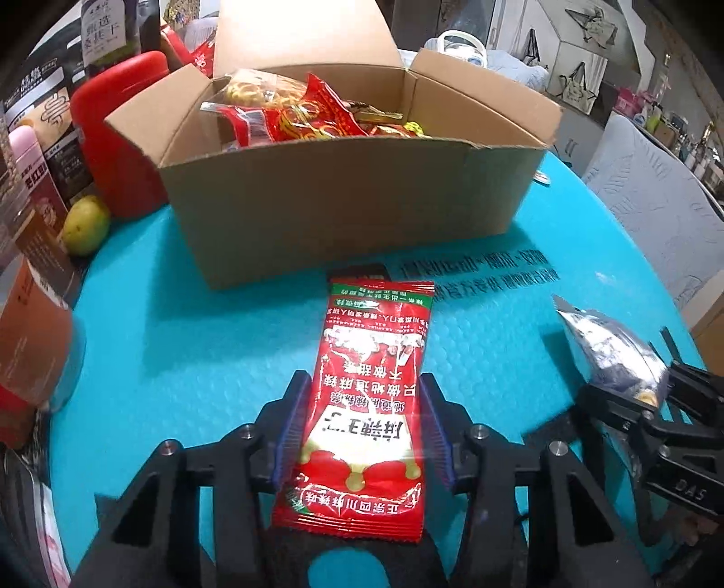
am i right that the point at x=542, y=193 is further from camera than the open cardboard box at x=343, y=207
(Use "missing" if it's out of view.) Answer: Yes.
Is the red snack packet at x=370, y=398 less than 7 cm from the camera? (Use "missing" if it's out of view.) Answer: No.
